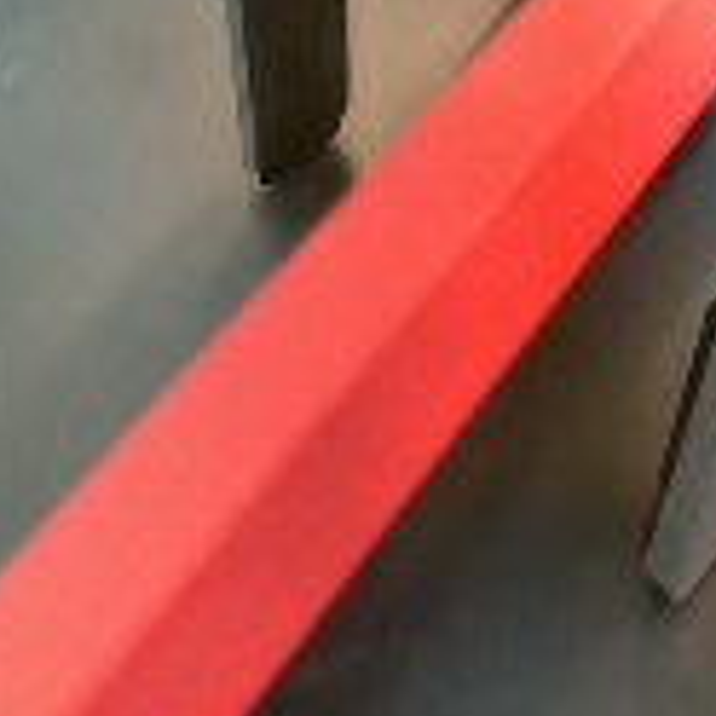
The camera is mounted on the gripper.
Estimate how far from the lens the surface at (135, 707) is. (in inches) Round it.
4
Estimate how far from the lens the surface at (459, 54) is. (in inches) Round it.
8
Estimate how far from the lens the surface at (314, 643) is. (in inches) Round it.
5
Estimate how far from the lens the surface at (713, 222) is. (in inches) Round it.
6
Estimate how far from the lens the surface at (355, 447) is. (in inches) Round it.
5
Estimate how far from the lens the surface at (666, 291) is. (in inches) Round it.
6
